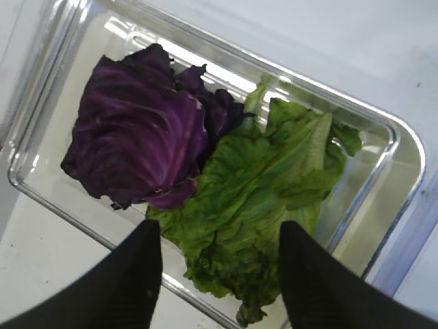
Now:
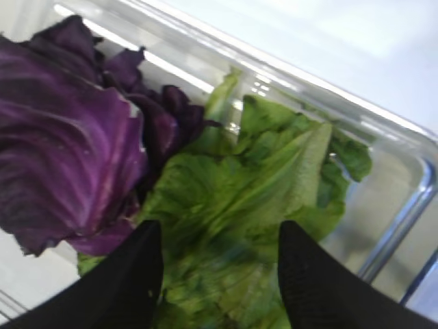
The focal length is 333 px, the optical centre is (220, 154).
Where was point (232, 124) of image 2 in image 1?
[261, 118]
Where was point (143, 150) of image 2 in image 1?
[205, 130]
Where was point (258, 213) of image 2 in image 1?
[282, 176]
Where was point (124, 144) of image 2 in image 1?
[193, 126]
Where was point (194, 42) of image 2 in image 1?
[235, 62]
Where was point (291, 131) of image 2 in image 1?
[304, 120]
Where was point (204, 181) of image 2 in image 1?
[244, 154]
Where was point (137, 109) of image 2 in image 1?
[201, 104]
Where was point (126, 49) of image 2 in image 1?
[192, 65]
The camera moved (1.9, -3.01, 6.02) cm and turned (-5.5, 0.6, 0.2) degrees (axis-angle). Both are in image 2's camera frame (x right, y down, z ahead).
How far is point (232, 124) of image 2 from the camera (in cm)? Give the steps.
Match in image 1: (261, 118)
Lens distortion: small
With the camera's turn undone = (261, 118) rotated by (5.5, -0.6, -0.2) degrees = (258, 85)
Shift in y = 85 - 124 = -39 px
Pixels from centre = 85 - 154 = -69 px
Depth = (focal length * move down - pixels from centre * move ahead) / shift = (333 * (-3.01) - (-69) * 6.02) / (-39) = (-1002.33 - (-415.38)) / (-39) = -586.95 / (-39) = 15.1 cm
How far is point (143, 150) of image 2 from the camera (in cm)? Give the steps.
Match in image 1: (205, 130)
Lens distortion: small
With the camera's turn undone = (205, 130) rotated by (5.5, -0.6, -0.2) degrees = (201, 98)
Shift in x = 201 - 143 = 58 px
Pixels from centre = 201 - 220 = -19 px
Depth = (focal length * move right - pixels from centre * move ahead) / shift = (333 * 1.9 - (-19) * 6.02) / 58 = (632.7 - (-114.38)) / 58 = 747.08 / 58 = 12.9 cm
